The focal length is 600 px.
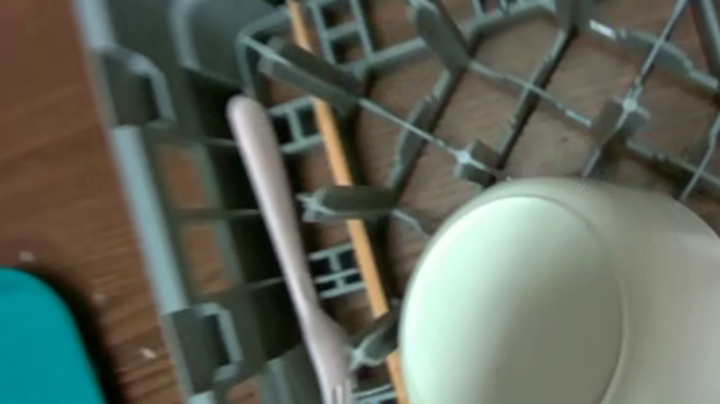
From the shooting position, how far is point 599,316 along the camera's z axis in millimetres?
153

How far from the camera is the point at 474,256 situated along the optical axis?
0.177 metres

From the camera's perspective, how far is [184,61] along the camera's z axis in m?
0.261

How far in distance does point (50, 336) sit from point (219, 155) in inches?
6.91

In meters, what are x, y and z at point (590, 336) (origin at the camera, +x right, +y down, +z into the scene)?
(0.062, 0.036, 0.153)

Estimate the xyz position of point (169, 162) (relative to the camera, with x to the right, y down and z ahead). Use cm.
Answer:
(-6.9, -1.4, 23.2)

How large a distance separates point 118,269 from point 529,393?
25.5 centimetres

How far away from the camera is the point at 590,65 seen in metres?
0.260

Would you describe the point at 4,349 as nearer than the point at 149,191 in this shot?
No

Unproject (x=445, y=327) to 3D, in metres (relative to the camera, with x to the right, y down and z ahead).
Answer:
(0.027, 0.039, 0.179)

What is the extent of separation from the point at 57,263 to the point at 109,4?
0.185 metres

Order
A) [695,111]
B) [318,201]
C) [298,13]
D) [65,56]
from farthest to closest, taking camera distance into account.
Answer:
[65,56] → [298,13] → [695,111] → [318,201]

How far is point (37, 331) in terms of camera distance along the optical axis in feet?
1.177

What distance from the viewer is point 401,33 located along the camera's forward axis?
0.288 m

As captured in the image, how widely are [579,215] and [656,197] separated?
49 millimetres

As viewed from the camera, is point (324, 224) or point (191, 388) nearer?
point (191, 388)

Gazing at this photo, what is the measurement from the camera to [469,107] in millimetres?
279

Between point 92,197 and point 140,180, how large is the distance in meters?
0.148

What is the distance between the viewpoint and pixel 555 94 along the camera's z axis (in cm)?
26.5

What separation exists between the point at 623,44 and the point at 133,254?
0.891 ft

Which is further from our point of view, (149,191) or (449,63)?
(449,63)

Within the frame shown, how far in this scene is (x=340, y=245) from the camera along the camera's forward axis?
283mm

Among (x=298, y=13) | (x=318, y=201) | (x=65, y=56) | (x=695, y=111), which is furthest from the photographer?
(x=65, y=56)
